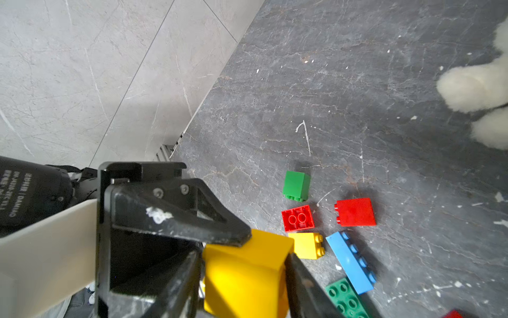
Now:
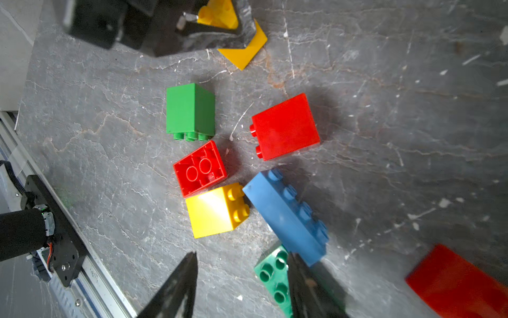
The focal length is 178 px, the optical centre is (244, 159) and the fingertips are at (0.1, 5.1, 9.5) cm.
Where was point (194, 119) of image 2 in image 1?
[301, 191]
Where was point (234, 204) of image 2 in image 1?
[317, 245]
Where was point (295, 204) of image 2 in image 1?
[357, 256]
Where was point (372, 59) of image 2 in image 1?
[415, 186]
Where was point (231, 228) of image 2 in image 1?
[315, 258]
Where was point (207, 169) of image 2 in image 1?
[302, 220]
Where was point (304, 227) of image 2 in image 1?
[361, 269]
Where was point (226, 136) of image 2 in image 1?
[314, 202]
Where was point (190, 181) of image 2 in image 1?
[290, 224]
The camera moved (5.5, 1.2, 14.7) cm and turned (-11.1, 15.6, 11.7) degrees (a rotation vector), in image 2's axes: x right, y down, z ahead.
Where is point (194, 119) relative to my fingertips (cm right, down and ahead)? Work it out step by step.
In image 1: (301, 191)
Lens distortion: small
Corrected for the turn = (301, 191) rotated by (11.1, -15.6, -11.7) degrees = (252, 149)
Shift in x = 252 − 194 = 58 px
Pixels from centre = 252 − 244 = 8 px
Depth = (focal length × move right − pixels from centre × move ahead) ÷ shift = (178 × 5.5 − 8 × 14.7) ÷ 58 = (979 − 117.6) ÷ 58 = 861.4 ÷ 58 = 14.9 cm
Right of the camera ≈ -4.2 cm
Down from the camera ≈ -3.1 cm
From the fingertips = (right, down, depth) − fingertips = (-4.2, -3.1, 14.9) − (0.1, 5.1, 9.5) = (-4.3, -8.2, 5.4) cm
Would closing now pinch that exact spot? no
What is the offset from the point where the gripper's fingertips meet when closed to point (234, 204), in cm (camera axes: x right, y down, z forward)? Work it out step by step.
In image 1: (317, 245)
Lens distortion: small
Corrected for the turn = (317, 245) rotated by (11.1, -15.6, -11.7) degrees = (273, 192)
Shift in x = 273 − 234 = 39 px
Pixels from centre = 273 − 244 = 29 px
Depth = (focal length × move right − pixels from centre × move ahead) ÷ shift = (178 × 5.5 − 29 × 14.7) ÷ 39 = (979 − 426.3) ÷ 39 = 552.7 ÷ 39 = 14.2 cm
Right of the camera ≈ -0.8 cm
Down from the camera ≈ 3.4 cm
From the fingertips = (right, down, depth) − fingertips = (-0.8, 3.4, 14.2) − (0.1, 5.1, 9.5) = (-0.9, -1.7, 4.7) cm
Would closing now pinch that exact spot? no
